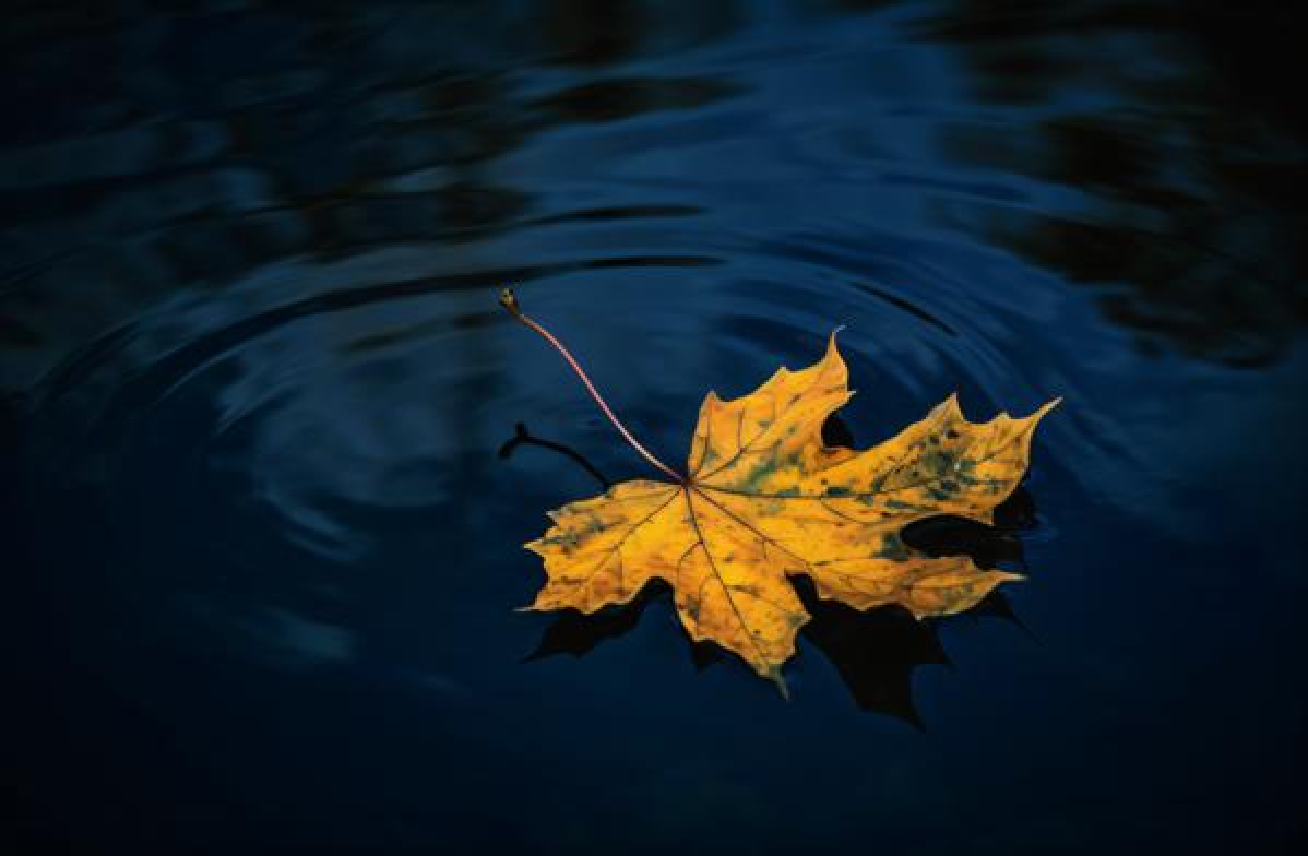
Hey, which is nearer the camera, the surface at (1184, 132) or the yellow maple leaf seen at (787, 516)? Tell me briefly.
The yellow maple leaf seen at (787, 516).
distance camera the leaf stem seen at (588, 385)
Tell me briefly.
Roughly 17.0 inches from the viewpoint.
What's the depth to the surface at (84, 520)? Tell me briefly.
Roughly 16.6 inches.
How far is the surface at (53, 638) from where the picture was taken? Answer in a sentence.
I'd estimate 15.5 inches.
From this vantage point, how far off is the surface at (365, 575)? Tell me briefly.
15.8 inches or so.
